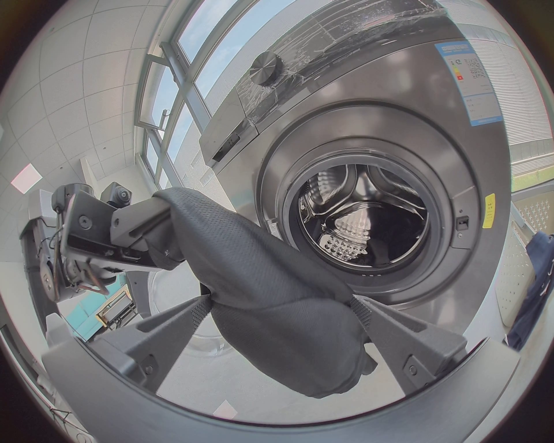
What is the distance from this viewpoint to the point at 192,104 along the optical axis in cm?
110.9

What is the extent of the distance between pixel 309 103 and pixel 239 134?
0.512 ft

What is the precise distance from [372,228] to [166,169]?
9.902ft

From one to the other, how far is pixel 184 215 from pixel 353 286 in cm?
38.0

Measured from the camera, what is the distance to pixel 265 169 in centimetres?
29.8

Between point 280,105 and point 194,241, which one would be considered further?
point 280,105

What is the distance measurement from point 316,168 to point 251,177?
15.6 centimetres

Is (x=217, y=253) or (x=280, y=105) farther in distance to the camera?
(x=280, y=105)

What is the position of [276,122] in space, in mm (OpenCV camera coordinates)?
(-1, -167, 225)

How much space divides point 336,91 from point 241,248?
22.5 cm

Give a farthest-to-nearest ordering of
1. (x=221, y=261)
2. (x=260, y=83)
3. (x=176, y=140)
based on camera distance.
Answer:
(x=176, y=140) > (x=260, y=83) > (x=221, y=261)

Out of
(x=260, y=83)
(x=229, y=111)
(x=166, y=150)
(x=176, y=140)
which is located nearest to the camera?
(x=260, y=83)

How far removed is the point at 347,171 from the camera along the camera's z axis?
0.462m

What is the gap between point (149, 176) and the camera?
2855mm

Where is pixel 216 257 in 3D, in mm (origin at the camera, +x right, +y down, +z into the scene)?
(-35, 21, 81)

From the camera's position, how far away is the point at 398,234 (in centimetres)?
43.4

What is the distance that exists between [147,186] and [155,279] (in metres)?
3.986

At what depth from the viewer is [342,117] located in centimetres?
17.3

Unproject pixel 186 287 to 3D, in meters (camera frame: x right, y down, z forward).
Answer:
(-0.208, 0.152, 0.294)

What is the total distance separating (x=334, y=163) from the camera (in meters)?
0.216

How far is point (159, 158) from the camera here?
83.58 inches

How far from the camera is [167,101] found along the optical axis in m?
1.390

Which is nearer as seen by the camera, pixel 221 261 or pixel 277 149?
pixel 221 261
